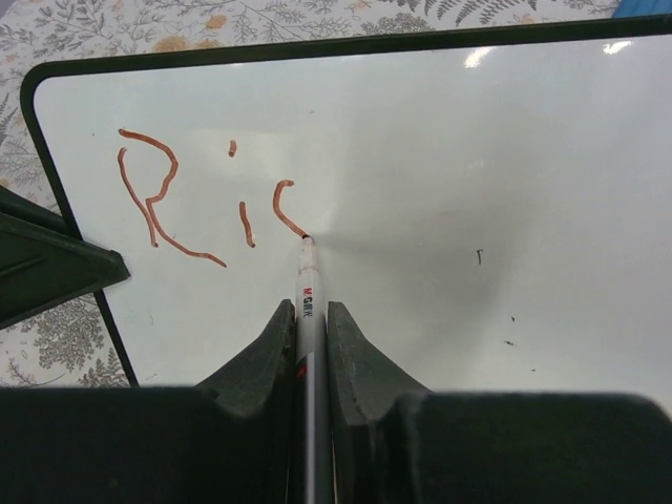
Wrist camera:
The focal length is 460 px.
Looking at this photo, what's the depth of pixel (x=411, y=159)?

181 mm.

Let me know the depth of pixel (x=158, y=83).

173 mm.

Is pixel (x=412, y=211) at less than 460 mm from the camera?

Yes.

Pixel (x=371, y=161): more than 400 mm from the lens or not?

No.

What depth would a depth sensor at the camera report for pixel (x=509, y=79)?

163 mm.

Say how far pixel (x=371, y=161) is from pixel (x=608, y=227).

100 mm.

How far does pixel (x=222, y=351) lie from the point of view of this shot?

239 mm.

